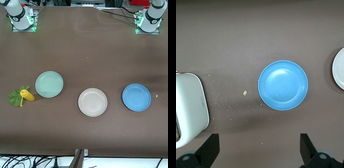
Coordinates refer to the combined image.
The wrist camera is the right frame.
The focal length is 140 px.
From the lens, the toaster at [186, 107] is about 0.40 metres away.
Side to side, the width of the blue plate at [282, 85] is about 0.20 metres.
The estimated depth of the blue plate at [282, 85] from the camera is 0.56 metres.
